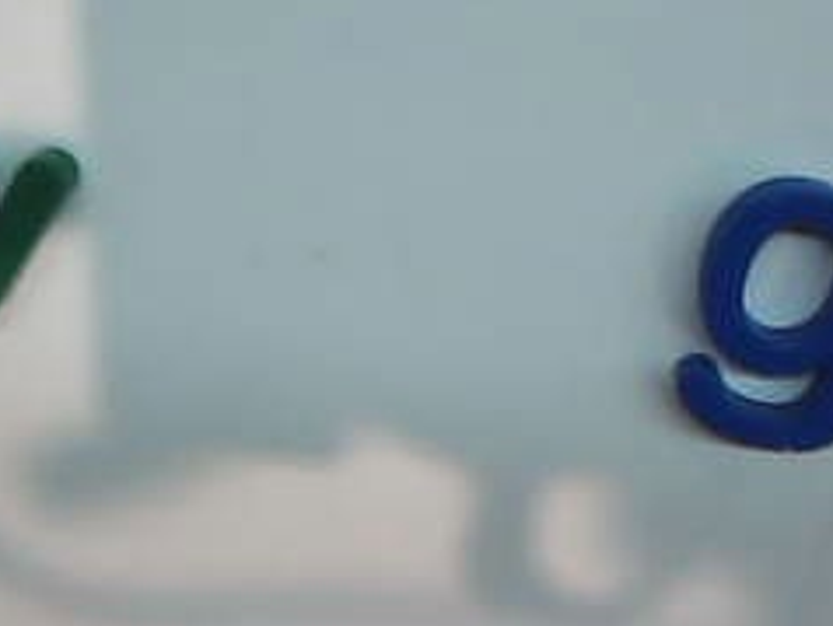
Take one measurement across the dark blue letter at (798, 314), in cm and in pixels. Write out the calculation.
Physical size: about 3.2 cm
Edge pixels: (767, 446), (829, 187)
Apparent size = sqrt((829 - 767)^2 + (446 - 187)^2) = 266 px
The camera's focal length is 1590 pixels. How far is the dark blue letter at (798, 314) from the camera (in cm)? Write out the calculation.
Distance from the camera = focal length * physical size / apparent size = 1590 * 3.2 / 266 = 19.1 cm
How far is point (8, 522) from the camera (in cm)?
20.8
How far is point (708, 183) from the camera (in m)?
0.183
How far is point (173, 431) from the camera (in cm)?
20.1
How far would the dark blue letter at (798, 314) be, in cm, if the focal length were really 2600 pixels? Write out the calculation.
Distance from the camera = focal length * physical size / apparent size = 2600 * 3.2 / 266 = 31.3 cm
